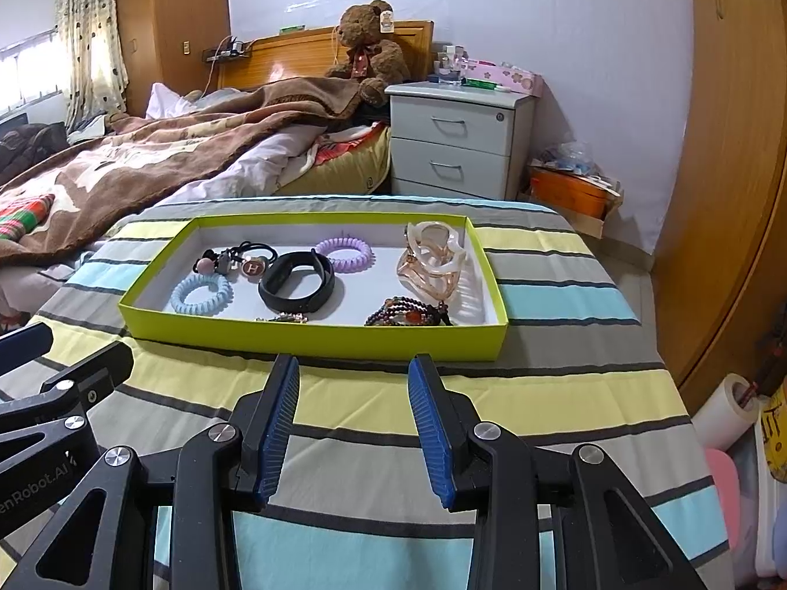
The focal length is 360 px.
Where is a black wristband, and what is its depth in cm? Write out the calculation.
Location: (277, 271)
Edge pixels: (258, 284), (334, 280)
Size in the image = √((334 - 258)² + (284 - 280)²) = 76 px
Actual size ≈ 5.9 cm
Distance from the camera = focal length · actual size / size in the image = 360 · 5.9 / 76 = 27.9 cm
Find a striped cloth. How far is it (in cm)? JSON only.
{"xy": [354, 549], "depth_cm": 12.9}
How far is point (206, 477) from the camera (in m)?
0.062
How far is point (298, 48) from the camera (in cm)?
155.3
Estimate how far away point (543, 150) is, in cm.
114.6
